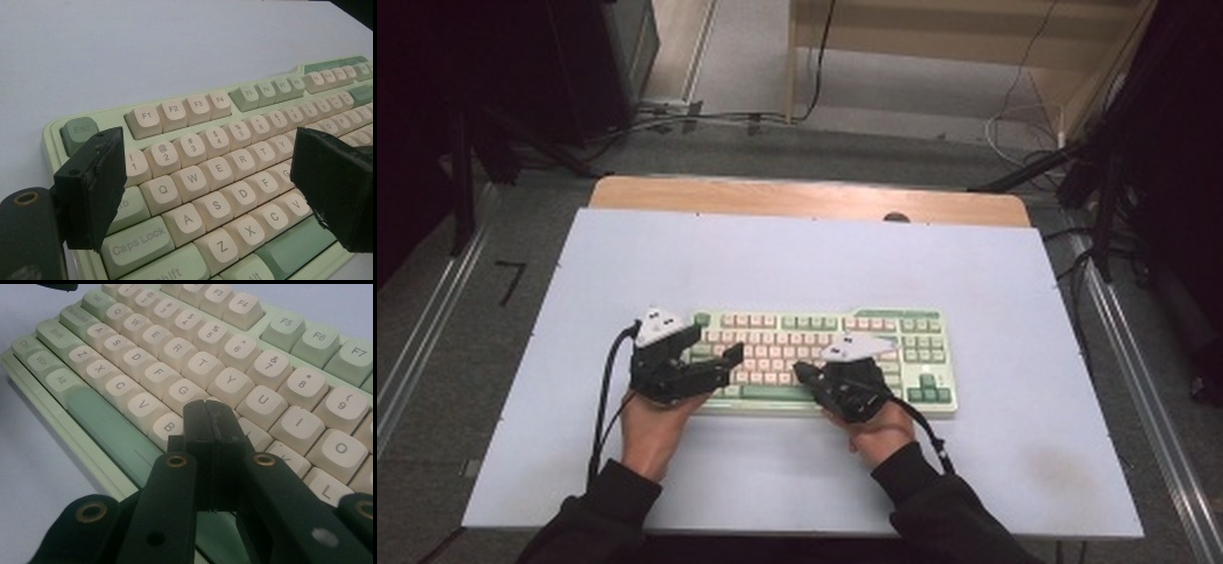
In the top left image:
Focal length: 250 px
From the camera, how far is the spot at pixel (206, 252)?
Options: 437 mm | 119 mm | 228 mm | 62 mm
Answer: 119 mm
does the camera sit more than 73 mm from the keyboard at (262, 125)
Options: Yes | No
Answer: Yes
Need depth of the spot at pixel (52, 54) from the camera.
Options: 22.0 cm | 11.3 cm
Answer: 22.0 cm
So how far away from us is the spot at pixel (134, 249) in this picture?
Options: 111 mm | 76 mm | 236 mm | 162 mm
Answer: 111 mm
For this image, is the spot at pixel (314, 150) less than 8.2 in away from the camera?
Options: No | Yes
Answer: Yes
